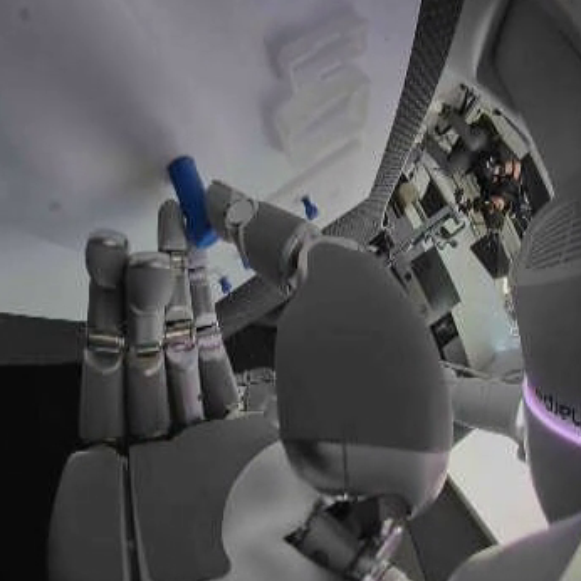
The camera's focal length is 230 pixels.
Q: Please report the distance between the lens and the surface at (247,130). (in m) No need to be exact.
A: around 0.13 m
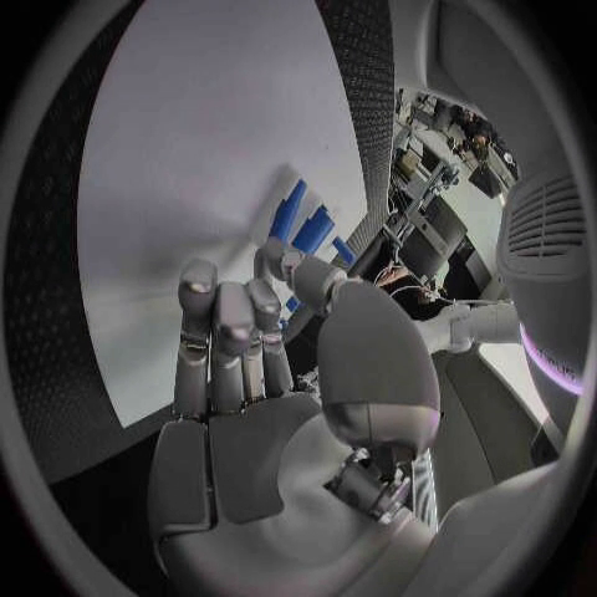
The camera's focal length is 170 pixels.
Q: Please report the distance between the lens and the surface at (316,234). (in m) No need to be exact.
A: around 0.15 m
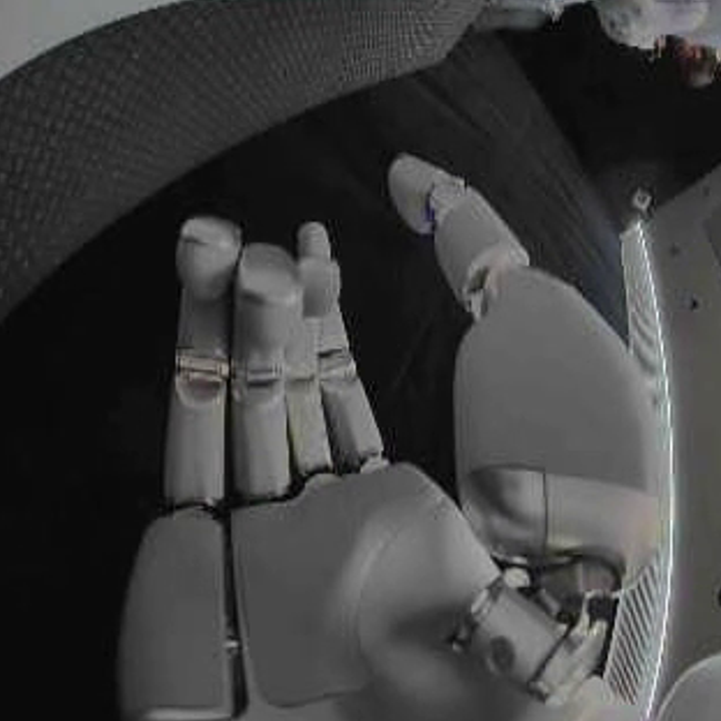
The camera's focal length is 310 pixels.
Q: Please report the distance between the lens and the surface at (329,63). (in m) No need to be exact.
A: around 0.27 m
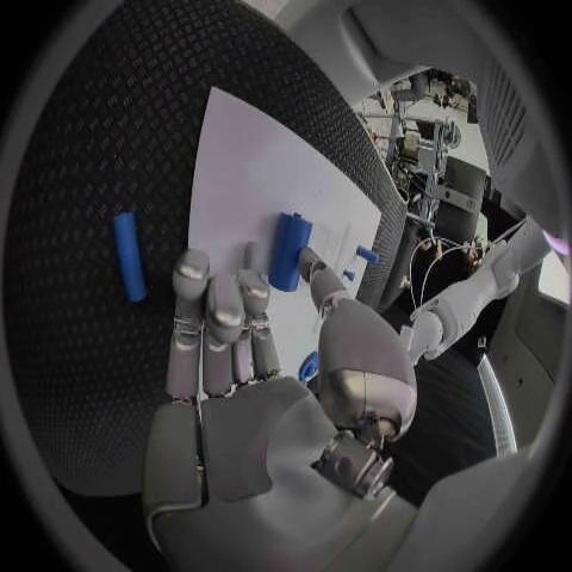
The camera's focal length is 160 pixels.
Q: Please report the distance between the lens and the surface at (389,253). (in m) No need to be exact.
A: around 0.49 m
